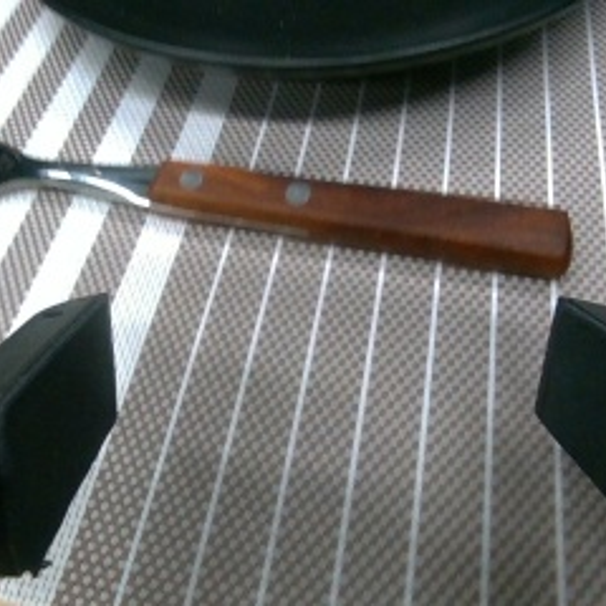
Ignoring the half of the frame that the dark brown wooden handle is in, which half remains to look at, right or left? left
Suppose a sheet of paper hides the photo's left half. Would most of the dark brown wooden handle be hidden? no
